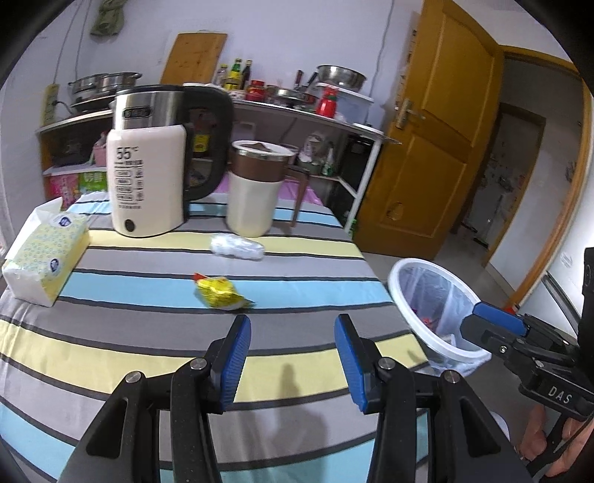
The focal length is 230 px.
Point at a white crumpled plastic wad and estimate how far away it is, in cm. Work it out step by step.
Pixel: (238, 246)
Edge pixels: (211, 243), (264, 251)
Size in the image = √((264 - 211)² + (251 - 243)²) = 54 px
Actual size ≈ 7.3 cm
Distance from the camera = focal length × actual size / size in the image = 230 × 7.3 / 54 = 31.1 cm
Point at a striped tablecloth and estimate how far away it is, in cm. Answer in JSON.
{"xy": [111, 346], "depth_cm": 15.4}
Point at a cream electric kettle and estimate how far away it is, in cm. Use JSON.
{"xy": [149, 175], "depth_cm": 24.4}
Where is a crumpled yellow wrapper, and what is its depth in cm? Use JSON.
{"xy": [219, 292], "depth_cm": 20.9}
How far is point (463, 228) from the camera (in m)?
2.511
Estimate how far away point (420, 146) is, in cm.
103.2
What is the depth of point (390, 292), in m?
0.334
